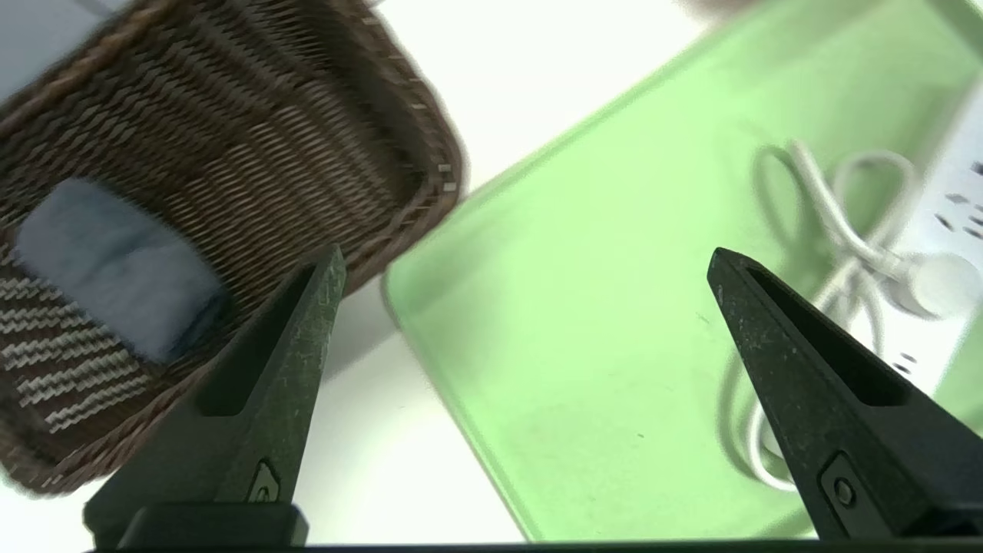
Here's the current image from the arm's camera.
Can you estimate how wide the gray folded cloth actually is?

The physical width of the gray folded cloth comes out to 2.7 in.

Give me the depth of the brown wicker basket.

In camera coordinates, the brown wicker basket has a depth of 13.9 in.

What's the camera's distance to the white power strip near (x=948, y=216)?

The white power strip near (x=948, y=216) lies at roughly 10.0 in from the camera.

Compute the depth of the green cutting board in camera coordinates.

From the lens, the green cutting board is about 12.3 in away.

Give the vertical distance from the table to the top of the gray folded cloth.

The top of the gray folded cloth is 3.4 in above the table.

